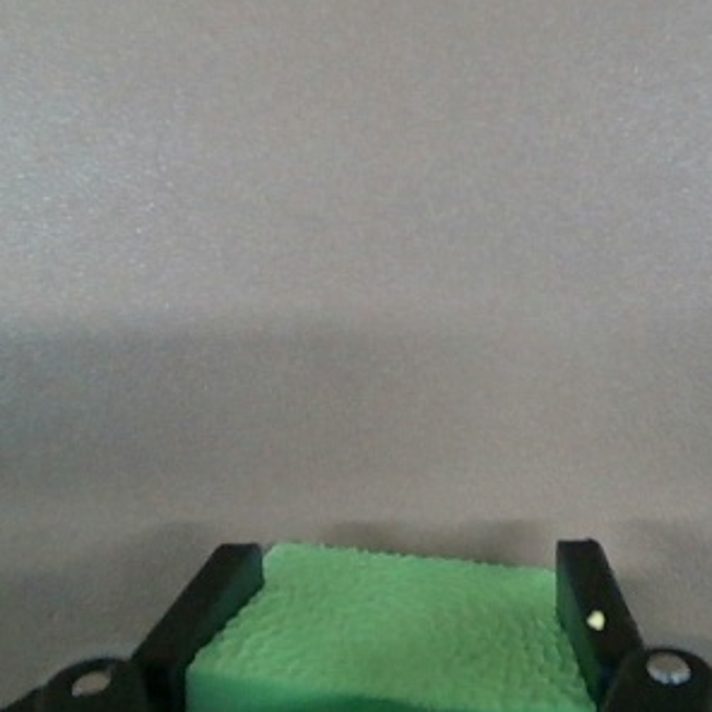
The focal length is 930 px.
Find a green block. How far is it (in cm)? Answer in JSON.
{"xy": [381, 679], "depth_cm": 12.1}
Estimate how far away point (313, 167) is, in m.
0.181
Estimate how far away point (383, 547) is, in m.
0.177
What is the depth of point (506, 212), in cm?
17.9
